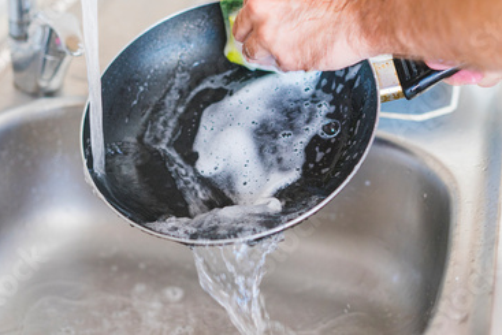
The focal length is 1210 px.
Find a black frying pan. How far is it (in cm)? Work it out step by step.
Pixel: (173, 121)
Opposite edges: (82, 131), (452, 71)
Apparent span = √((452 - 82)² + (131 - 71)²) = 375 px
Physical span ≈ 28.6 cm
Distance from the camera = focal length × physical span / apparent span = 1210 × 28.6 / 375 = 92.3 cm
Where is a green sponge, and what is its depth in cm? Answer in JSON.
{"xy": [230, 41], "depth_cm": 95.5}
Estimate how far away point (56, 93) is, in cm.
106.8
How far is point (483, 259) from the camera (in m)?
0.894
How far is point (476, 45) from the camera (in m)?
0.764
